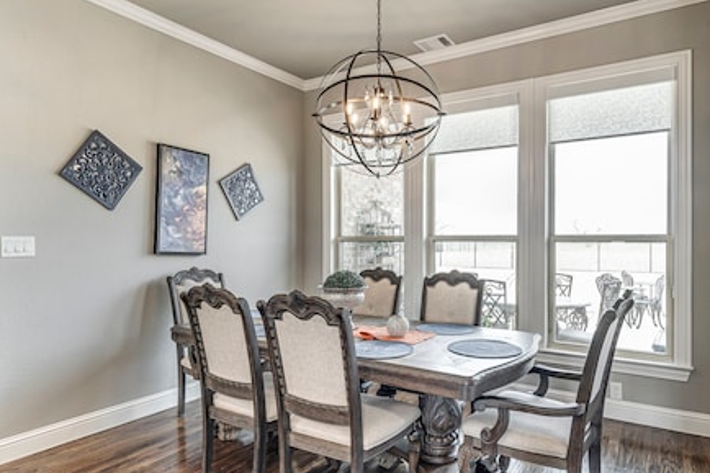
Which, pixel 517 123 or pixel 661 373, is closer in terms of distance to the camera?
pixel 661 373

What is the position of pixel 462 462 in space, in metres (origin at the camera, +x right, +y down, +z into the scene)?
(0.48, 1.01, 2.22)

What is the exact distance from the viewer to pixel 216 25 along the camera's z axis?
12.9 ft

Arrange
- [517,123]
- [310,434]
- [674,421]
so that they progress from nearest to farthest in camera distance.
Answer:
[310,434], [674,421], [517,123]

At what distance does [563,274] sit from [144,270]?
10.2 feet

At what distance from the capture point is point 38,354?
3.21m

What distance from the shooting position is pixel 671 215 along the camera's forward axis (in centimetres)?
328

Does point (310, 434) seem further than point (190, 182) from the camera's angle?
No

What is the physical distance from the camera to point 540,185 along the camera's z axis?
149 inches

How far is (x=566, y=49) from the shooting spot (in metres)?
3.68

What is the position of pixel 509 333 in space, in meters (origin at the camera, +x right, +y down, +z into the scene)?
(0.91, 0.57, 2.89)

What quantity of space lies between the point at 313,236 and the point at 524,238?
7.08 ft

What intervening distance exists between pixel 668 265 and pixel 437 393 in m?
2.21

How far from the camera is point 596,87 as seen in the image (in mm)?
3556

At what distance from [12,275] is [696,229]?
4.22m

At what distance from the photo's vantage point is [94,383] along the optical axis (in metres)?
3.49

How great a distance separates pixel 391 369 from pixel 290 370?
0.45 meters

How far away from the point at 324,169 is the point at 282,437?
3.17m

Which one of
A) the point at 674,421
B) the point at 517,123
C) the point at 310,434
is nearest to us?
the point at 310,434

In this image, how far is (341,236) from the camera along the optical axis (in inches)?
200

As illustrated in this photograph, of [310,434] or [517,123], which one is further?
[517,123]

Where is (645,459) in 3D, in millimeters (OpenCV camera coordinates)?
(1695, 1297, 2814)

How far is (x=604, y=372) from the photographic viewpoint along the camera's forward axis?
2.14 meters
